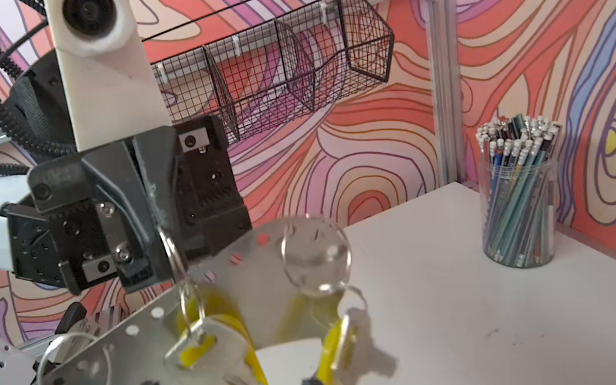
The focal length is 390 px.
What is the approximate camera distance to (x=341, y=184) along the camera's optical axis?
2.677ft

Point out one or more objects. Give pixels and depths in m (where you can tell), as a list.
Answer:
- keys [214, 353]: 0.113 m
- small wire ring [172, 255]

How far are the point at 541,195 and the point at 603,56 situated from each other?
17.9cm

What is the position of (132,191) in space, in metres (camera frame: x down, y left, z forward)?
(0.000, 0.065, 0.133)

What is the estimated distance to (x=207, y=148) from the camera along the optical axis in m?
0.21

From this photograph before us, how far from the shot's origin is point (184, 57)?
582 millimetres

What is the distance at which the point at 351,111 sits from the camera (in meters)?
0.77

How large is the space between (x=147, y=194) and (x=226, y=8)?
569 mm

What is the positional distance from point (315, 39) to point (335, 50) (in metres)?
0.04

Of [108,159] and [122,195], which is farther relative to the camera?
[108,159]

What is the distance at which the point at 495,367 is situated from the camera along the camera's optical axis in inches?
19.73

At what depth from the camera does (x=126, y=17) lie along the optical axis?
6.04 inches

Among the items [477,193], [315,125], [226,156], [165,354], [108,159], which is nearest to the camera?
[165,354]

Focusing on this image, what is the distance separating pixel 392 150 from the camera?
32.91 inches

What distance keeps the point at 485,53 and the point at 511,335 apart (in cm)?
43.6

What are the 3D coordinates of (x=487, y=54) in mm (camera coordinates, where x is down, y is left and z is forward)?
(-222, -291, 733)

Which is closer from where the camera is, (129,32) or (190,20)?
(129,32)

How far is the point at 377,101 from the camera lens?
0.79 m
